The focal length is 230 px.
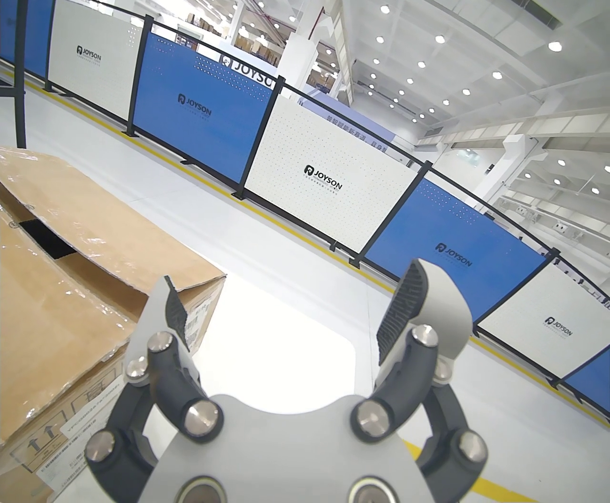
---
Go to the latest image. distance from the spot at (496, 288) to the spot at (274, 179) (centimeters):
239
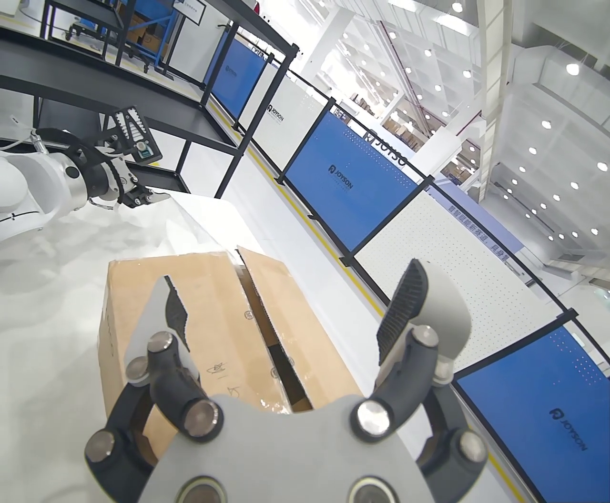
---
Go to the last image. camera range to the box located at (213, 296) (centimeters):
25
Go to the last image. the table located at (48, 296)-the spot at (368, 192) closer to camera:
table located at (48, 296)
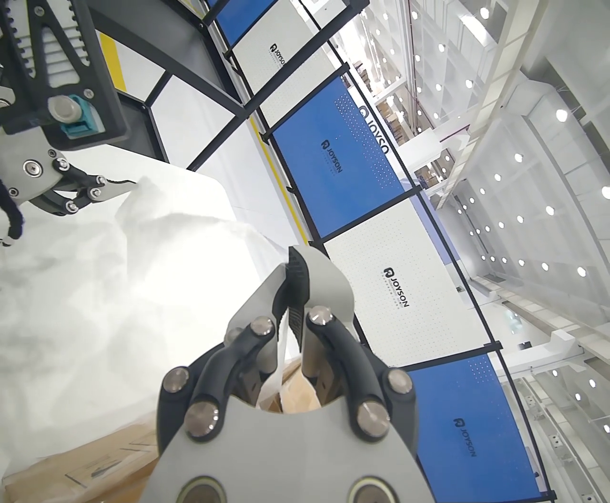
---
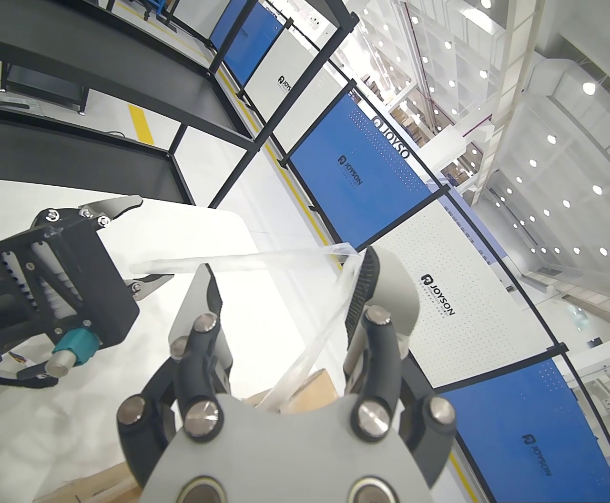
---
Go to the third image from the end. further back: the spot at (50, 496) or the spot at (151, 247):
spot at (151, 247)
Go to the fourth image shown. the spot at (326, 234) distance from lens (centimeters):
251
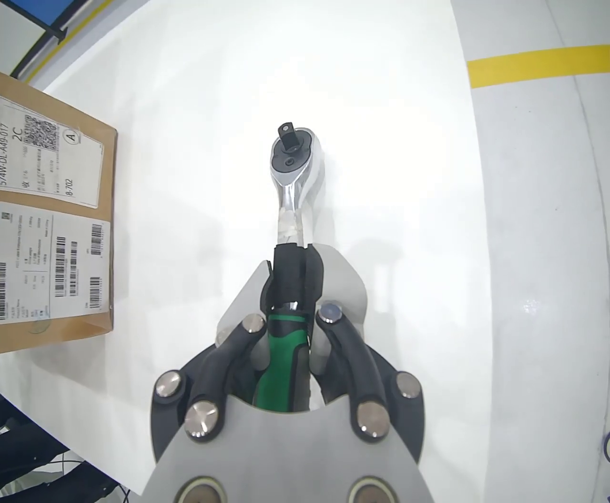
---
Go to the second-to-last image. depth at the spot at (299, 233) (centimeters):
213
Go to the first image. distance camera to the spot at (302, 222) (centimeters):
243
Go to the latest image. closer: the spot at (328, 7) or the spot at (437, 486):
spot at (437, 486)
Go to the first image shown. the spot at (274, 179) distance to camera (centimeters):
232
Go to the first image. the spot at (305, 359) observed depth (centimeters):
45
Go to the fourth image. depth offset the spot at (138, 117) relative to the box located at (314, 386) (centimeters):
128
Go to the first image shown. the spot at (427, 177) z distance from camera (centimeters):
199
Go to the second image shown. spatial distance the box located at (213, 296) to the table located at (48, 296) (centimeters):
27
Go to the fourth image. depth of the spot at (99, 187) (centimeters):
67
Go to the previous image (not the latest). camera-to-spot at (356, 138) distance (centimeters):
230
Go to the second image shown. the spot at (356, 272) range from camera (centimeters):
246
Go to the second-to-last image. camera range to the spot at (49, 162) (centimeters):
60
